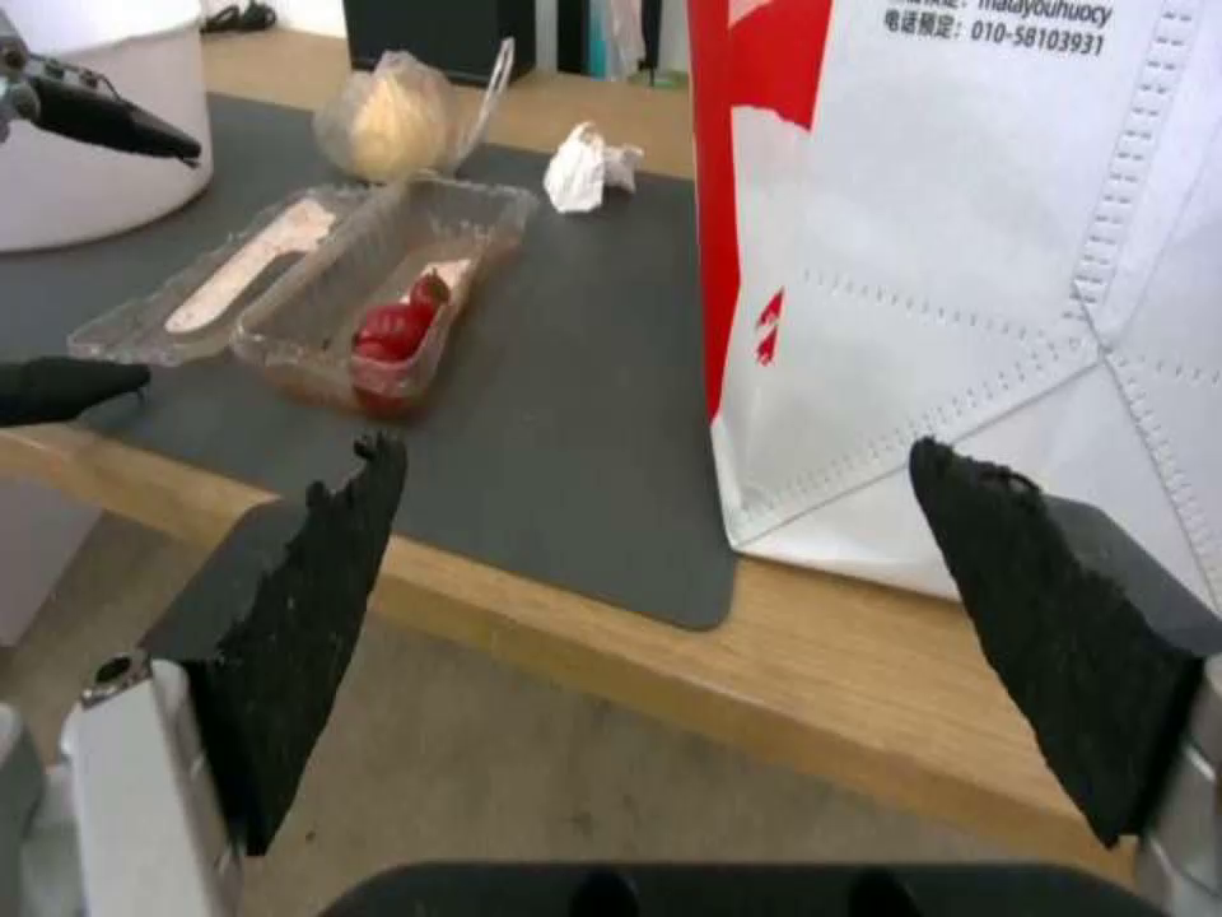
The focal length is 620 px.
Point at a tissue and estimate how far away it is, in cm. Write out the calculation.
Location: (587, 167)
Endpoints: (573, 211), (608, 145)
Size in the image = sqrt((608 - 573)^2 + (211 - 145)^2) = 75 px
Real size ≈ 5.7 cm
Depth = focal length * real size / size in the image = 620 * 5.7 / 75 = 47.1 cm
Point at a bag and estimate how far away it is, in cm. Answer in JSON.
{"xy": [961, 195], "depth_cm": 19.6}
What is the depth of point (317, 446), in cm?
30.5
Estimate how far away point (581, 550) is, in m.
0.274
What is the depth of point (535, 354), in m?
0.367
